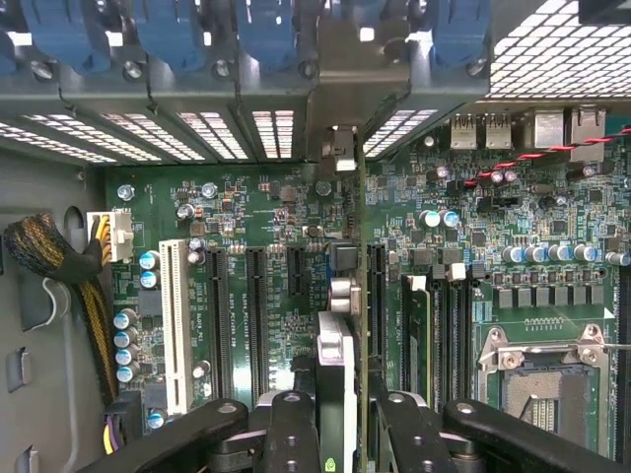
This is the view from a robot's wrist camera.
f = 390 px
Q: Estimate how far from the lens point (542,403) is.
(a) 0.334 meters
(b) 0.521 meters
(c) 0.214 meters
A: c
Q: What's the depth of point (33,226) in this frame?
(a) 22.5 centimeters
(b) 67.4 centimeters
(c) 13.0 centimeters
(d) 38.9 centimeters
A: c
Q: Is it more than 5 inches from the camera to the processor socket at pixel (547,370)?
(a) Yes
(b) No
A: a
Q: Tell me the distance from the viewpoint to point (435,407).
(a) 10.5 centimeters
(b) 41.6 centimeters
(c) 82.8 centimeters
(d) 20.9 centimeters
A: d
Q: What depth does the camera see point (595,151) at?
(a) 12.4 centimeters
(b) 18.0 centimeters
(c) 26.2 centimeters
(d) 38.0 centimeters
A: b
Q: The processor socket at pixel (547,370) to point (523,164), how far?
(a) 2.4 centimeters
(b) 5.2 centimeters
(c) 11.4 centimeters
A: c
